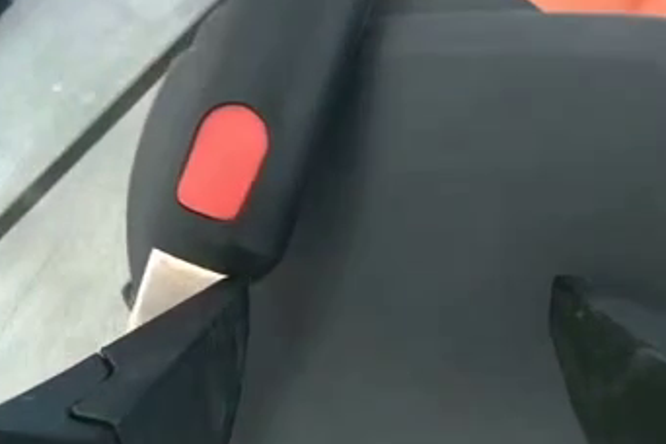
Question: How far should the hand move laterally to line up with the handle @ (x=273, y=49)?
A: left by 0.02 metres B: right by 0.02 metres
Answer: A: left by 0.02 metres

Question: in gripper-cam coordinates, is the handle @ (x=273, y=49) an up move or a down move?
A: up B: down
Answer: A: up

